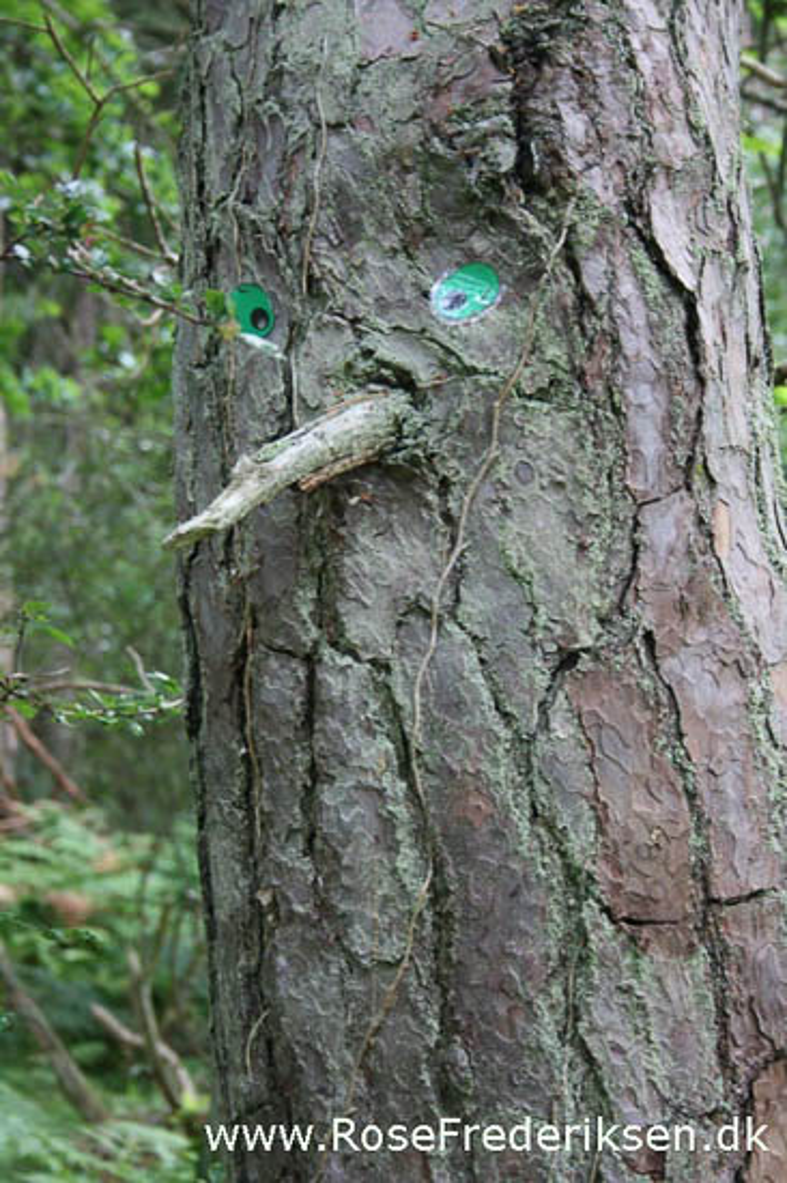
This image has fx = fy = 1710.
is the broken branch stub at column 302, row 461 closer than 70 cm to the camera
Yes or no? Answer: No.
